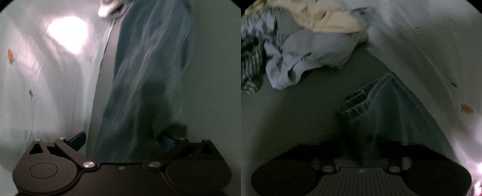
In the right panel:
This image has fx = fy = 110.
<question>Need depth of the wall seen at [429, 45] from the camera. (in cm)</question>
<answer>Around 28 cm.</answer>
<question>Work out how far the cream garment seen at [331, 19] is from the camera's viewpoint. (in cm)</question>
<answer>Depth: 21 cm.</answer>
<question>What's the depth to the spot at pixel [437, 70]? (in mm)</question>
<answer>Roughly 311 mm.</answer>
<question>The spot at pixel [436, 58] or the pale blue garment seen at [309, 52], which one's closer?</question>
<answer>The pale blue garment seen at [309, 52], I think.</answer>
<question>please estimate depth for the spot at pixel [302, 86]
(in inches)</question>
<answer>Looks like 7 in.</answer>
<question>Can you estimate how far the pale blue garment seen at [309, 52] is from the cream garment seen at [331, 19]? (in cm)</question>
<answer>I get 13 cm.</answer>
